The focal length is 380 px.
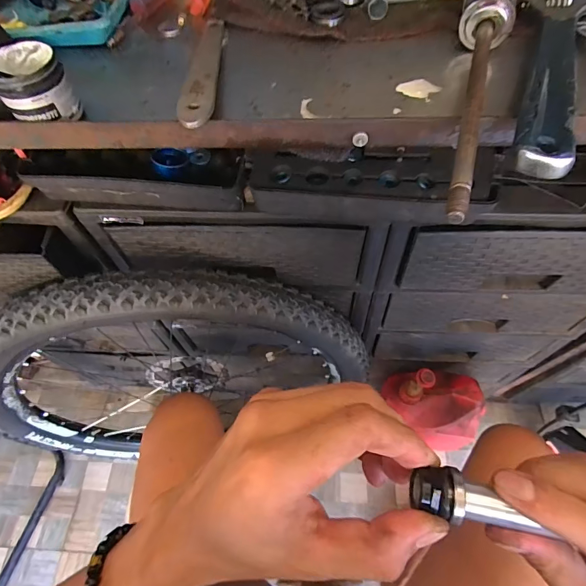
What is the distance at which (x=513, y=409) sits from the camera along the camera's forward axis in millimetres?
1070

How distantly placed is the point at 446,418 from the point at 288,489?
711 mm

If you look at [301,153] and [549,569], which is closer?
[549,569]

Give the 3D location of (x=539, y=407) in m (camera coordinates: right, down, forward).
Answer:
(0.671, 0.312, 1.046)

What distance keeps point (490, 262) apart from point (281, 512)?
1.346 ft

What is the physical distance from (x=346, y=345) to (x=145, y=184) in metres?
0.367

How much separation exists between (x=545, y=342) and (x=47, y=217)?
2.645ft

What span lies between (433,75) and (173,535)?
0.392m

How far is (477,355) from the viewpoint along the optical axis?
77.2 cm

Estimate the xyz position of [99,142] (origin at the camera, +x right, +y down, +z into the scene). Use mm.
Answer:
(-158, -123, 315)

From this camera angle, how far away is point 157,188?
1.326ft

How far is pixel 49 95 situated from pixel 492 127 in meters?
0.340

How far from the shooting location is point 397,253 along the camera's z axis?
485 millimetres

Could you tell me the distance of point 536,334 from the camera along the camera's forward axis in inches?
26.26

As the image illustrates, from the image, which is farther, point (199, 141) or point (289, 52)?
point (289, 52)

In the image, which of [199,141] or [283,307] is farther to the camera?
[283,307]

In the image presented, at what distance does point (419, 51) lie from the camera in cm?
35.4

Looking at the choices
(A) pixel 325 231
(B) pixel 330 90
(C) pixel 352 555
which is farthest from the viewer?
(A) pixel 325 231

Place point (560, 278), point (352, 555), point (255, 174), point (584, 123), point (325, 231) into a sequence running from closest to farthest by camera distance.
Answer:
1. point (352, 555)
2. point (584, 123)
3. point (255, 174)
4. point (325, 231)
5. point (560, 278)

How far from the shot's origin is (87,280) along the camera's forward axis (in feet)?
1.562

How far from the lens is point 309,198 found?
0.389 m

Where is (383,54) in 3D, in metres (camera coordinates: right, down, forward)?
(0.084, -0.222, 0.358)

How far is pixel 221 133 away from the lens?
0.997 ft
